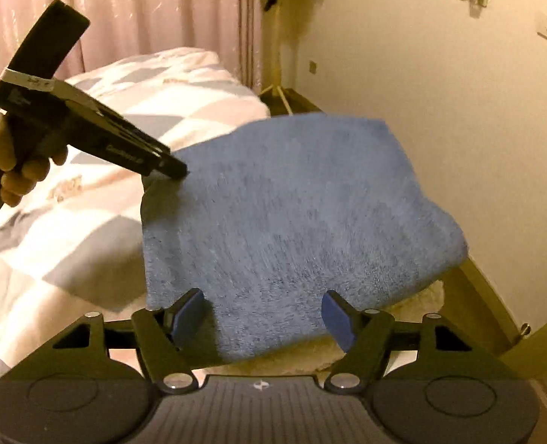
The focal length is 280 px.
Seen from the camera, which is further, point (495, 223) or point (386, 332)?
point (495, 223)

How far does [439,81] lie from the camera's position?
3.036 ft

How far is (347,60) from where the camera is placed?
1403 mm

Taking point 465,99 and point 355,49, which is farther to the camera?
point 355,49

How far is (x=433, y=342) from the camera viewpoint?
66 millimetres

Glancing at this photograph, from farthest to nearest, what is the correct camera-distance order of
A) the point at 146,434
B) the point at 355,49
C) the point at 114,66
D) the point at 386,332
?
1. the point at 355,49
2. the point at 114,66
3. the point at 386,332
4. the point at 146,434

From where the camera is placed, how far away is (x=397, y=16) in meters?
0.95

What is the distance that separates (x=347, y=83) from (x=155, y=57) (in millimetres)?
1075

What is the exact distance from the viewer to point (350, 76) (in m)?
1.44

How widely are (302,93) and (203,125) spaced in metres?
1.77

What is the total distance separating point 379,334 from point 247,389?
4.4 cm

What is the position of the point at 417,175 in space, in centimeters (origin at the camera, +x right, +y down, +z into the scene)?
(69.8, -22.9, 123.3)

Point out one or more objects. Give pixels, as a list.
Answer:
- cream fluffy blanket (408, 303)

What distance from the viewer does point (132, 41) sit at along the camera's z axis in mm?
1293

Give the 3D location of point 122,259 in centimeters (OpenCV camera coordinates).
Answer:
(-14.4, 3.5, 23.9)

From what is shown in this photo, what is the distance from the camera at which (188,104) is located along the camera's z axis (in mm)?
488

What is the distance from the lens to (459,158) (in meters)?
0.97

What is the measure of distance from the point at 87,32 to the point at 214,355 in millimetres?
1887
